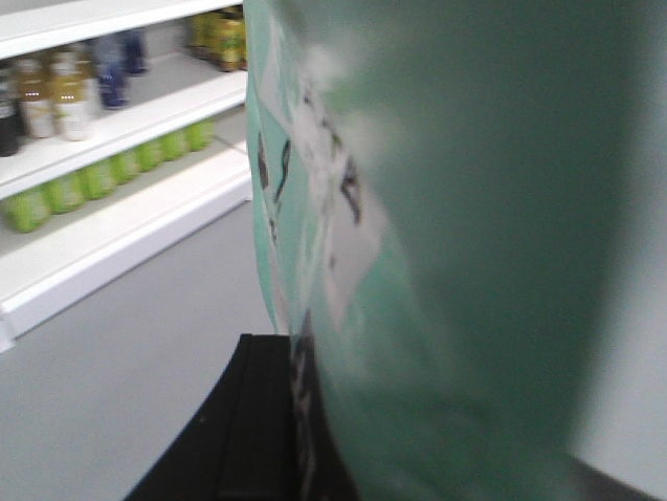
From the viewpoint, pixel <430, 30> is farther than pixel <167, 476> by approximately 0.9 in.
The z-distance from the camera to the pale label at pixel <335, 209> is 4.0 in.
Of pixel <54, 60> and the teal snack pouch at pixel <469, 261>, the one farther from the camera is pixel <54, 60>.
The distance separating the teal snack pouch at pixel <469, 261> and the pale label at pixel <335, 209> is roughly 1.1 in.
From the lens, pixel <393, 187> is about 4.0 in away.
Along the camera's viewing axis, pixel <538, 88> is 4.6 in out.
